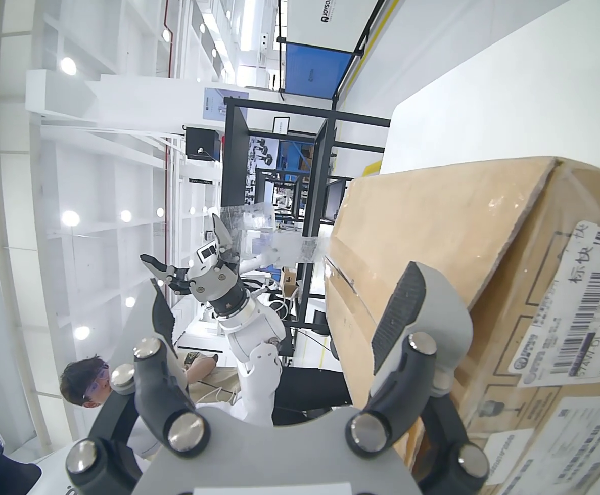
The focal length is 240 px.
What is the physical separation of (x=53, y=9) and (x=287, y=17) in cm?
293.8

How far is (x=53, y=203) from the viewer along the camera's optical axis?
3149 mm

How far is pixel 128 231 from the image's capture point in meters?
4.46

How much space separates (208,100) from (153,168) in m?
2.54

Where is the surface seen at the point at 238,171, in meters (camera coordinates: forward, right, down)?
(0.947, -0.239, -0.301)

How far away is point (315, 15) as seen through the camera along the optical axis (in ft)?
8.45

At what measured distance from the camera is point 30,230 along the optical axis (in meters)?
2.75

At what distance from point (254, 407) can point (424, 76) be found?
6.736ft

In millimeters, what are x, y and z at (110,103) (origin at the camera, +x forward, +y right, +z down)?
(3018, -2515, -1914)

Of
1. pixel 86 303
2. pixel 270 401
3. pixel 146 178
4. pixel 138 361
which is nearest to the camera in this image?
pixel 138 361

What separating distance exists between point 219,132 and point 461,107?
3.62 metres

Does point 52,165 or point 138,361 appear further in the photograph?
point 52,165

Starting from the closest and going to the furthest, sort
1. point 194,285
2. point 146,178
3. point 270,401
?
1. point 194,285
2. point 270,401
3. point 146,178

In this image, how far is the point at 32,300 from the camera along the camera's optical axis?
9.297ft

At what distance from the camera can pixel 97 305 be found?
3.83 m

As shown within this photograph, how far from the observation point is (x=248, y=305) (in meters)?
0.40

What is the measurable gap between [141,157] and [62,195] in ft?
5.28

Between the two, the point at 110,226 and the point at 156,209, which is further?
the point at 156,209

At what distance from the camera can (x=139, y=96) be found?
3.07m

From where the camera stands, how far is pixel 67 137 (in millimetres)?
3149

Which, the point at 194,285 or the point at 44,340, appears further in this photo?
the point at 44,340

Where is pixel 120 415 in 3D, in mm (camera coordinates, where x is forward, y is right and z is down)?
(67, -52, 49)

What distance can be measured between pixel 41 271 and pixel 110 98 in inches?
94.67
